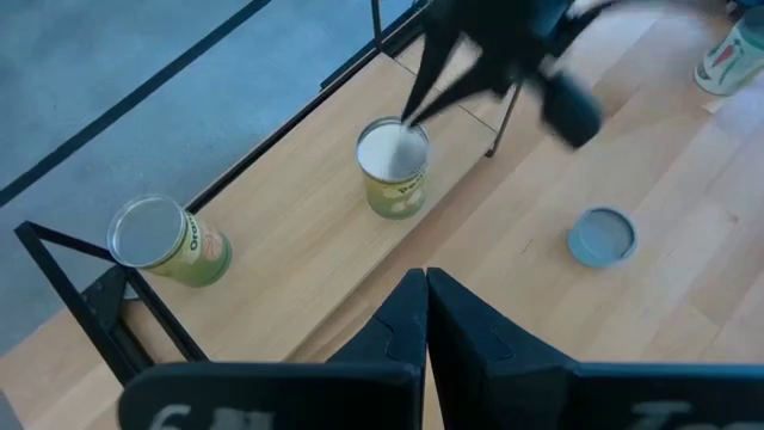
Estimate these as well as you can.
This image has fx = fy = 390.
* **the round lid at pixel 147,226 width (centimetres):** 7
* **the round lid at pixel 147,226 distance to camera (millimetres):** 346
